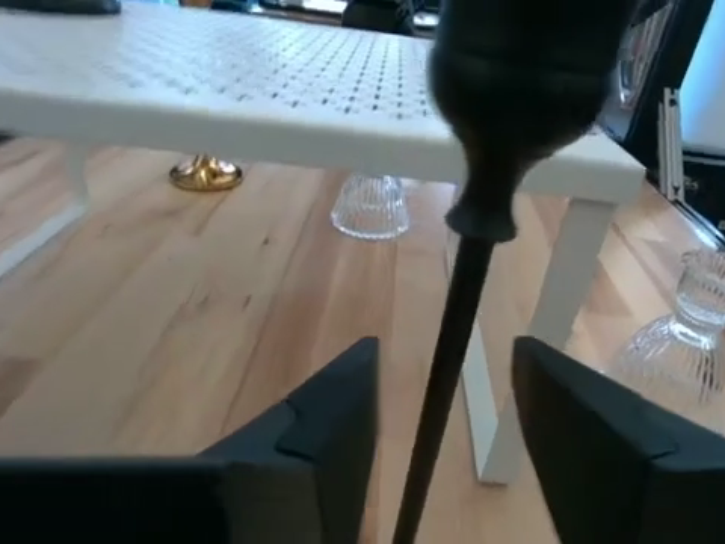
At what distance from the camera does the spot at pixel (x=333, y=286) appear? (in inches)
15.1 in
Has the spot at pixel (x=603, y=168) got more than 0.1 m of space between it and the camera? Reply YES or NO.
YES
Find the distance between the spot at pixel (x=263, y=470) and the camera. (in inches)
1.7 in
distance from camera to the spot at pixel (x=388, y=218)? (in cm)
49.6 cm
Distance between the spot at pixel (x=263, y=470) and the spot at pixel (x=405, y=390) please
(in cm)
25.3 cm
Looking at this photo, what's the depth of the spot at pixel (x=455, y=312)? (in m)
0.081 m
